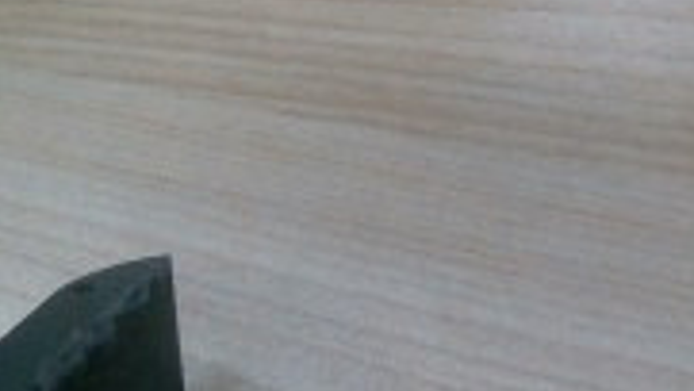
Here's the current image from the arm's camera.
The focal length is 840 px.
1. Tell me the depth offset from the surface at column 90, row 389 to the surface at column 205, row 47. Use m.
0.065 metres
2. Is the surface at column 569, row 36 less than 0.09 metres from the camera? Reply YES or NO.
NO
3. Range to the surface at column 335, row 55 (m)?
0.133 metres
